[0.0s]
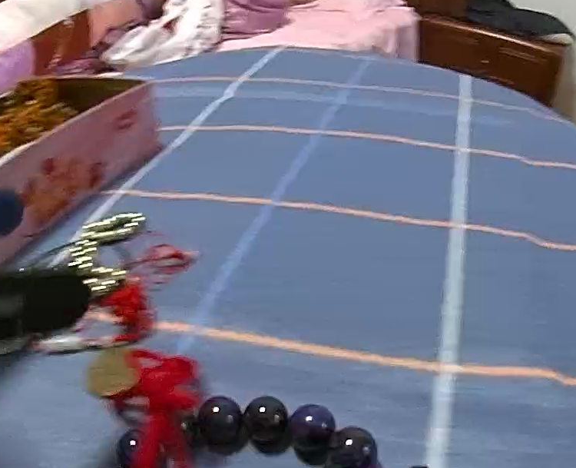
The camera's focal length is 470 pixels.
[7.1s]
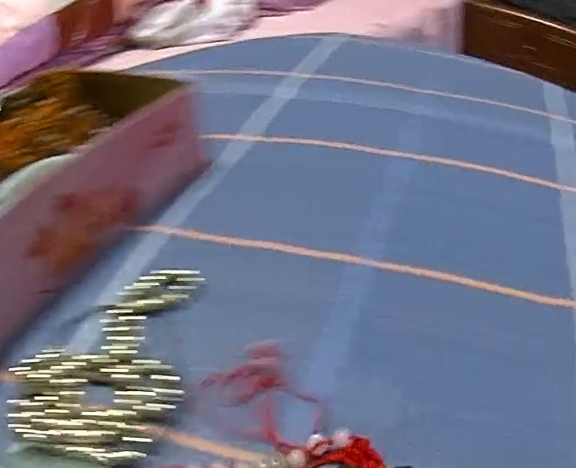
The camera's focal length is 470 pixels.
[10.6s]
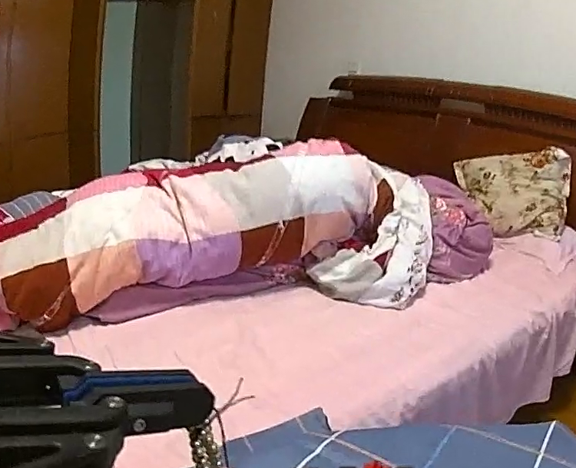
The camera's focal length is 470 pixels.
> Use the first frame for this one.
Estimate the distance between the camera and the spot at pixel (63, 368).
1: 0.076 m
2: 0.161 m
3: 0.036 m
2
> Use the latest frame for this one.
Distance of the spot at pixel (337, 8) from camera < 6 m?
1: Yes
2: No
1
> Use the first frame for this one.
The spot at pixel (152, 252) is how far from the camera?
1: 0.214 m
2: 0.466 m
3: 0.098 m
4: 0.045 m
1
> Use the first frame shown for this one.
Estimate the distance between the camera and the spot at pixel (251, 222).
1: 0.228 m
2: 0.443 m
1
